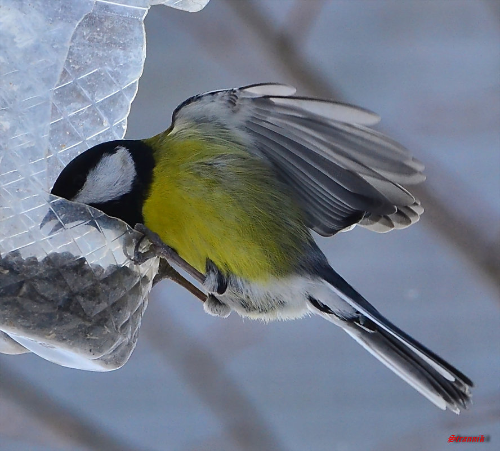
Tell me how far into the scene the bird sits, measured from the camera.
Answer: Roughly 303 mm.
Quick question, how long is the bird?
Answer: Roughly 132 mm.
